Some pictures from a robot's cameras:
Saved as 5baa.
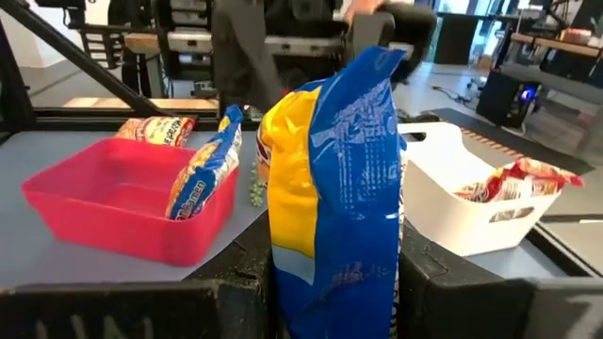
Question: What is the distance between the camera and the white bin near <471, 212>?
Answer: about 30.0 cm

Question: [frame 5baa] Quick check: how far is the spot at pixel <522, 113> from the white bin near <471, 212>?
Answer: about 328.4 cm

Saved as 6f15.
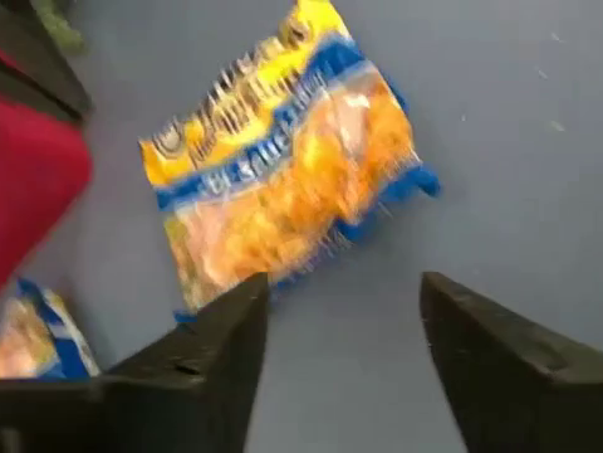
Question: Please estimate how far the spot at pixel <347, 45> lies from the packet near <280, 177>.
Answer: about 5.8 cm

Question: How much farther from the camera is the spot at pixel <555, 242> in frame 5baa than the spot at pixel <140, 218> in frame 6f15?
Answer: 10.9 cm

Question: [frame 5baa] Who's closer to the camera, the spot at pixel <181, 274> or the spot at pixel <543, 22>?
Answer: the spot at pixel <181, 274>

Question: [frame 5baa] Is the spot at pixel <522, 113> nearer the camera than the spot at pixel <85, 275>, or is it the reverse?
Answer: the spot at pixel <85, 275>

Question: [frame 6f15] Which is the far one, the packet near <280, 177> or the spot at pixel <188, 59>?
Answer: the spot at pixel <188, 59>

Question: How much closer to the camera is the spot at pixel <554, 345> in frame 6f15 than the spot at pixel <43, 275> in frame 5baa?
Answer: 21.7 cm

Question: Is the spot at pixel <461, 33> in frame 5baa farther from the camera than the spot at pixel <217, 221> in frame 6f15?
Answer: yes

